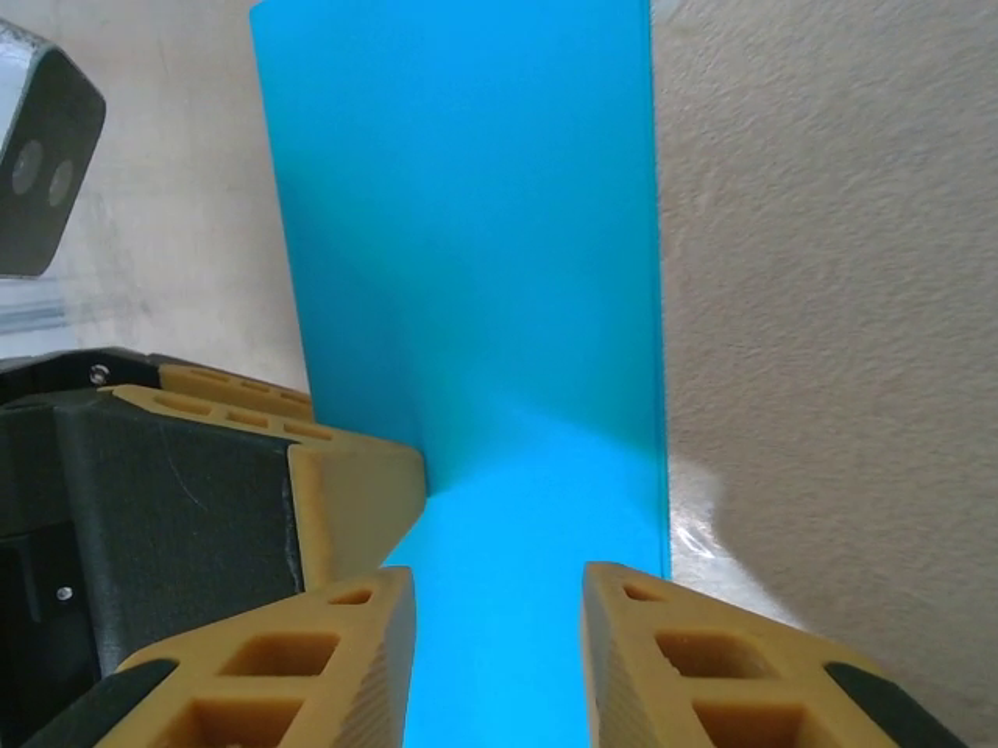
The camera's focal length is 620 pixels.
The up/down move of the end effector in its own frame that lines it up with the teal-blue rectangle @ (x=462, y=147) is 2.3 in up.
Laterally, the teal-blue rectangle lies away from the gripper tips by 0.3 in to the left.
